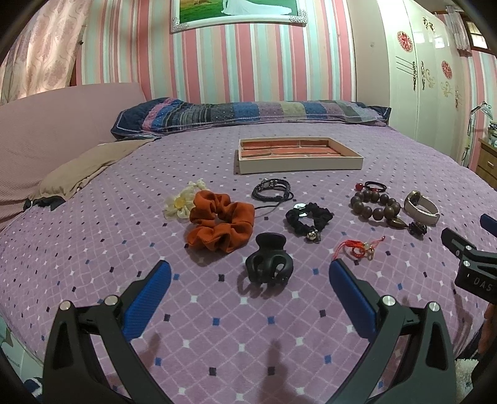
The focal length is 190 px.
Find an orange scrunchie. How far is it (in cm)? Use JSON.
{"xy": [221, 225], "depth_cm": 21.3}
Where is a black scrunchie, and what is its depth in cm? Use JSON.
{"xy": [307, 218], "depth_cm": 28.1}
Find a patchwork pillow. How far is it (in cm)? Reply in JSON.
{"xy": [248, 115], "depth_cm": 117.0}
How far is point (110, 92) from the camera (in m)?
1.031
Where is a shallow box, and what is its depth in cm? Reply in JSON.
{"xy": [298, 166], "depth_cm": 44.4}
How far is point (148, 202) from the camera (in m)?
0.349
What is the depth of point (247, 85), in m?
1.613
